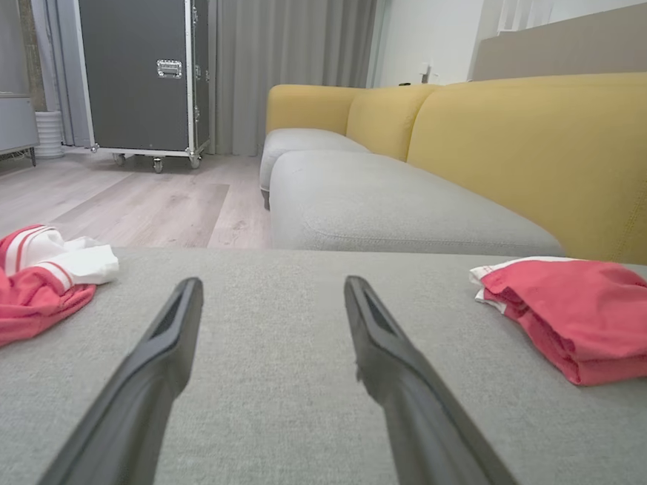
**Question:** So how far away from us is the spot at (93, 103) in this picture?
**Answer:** ~228 cm

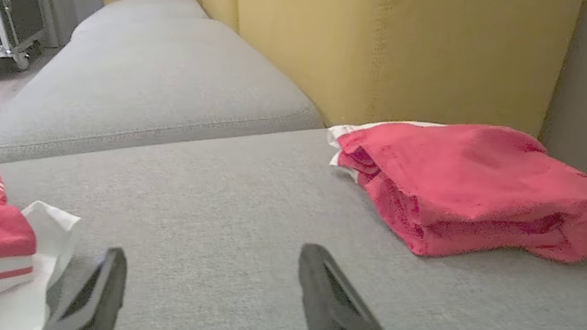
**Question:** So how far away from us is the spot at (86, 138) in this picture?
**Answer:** ~60 cm

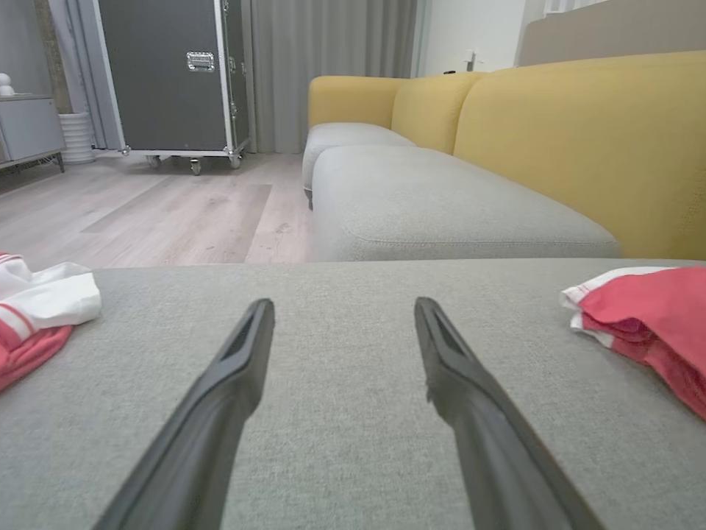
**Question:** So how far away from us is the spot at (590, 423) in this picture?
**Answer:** ~22 cm

